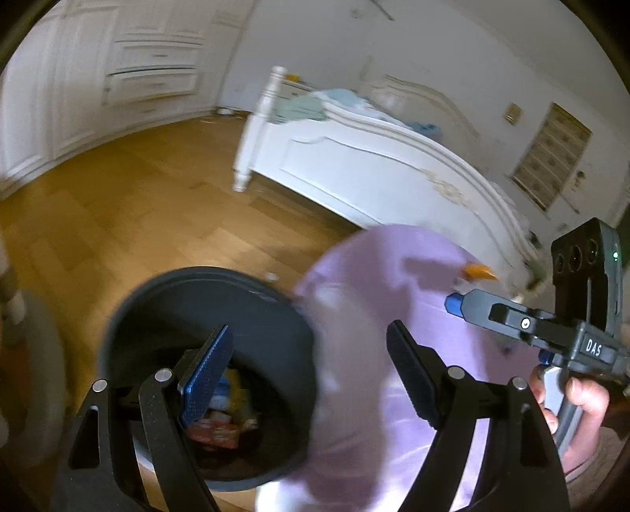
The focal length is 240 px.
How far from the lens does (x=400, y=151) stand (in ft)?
2.69

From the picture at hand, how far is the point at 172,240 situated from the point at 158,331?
23.97 inches

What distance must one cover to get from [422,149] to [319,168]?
43.7cm

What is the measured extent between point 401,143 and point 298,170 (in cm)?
45.9

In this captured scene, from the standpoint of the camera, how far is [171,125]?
144.3 centimetres

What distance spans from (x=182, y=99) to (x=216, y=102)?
431 millimetres

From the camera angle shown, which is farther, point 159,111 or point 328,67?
point 328,67

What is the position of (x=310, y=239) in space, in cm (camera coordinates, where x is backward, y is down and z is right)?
(-108.9, -10.7, 0.0)

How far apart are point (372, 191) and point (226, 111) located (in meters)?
1.82

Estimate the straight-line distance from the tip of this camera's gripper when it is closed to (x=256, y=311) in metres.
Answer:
0.20

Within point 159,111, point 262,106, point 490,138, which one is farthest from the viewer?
point 490,138

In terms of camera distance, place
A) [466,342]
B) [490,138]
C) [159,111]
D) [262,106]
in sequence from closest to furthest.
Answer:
1. [466,342]
2. [262,106]
3. [159,111]
4. [490,138]

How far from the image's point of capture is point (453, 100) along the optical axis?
5.748 ft

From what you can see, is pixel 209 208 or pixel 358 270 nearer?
pixel 358 270

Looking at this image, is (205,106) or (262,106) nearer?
(262,106)

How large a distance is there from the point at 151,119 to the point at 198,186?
94.1 cm

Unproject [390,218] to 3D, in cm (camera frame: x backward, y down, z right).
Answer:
(-101.4, -19.6, 35.4)

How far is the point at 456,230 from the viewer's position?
928 mm

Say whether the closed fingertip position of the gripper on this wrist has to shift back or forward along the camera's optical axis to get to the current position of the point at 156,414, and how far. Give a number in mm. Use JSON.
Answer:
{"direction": "back", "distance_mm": 74}

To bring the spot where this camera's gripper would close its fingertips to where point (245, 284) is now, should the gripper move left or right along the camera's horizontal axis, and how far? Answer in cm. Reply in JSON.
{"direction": "left", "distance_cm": 8.0}

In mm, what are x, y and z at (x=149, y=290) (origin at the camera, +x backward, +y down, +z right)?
(-231, 30, -182)

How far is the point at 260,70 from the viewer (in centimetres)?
181.5

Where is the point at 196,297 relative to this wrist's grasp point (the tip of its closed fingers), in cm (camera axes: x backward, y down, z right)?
(-16.1, 0.9, -14.9)

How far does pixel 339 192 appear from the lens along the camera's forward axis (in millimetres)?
1022

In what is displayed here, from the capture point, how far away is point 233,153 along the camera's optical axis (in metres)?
1.42

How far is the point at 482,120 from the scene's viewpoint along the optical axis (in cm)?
173.4

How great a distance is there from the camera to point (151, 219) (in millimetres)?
796
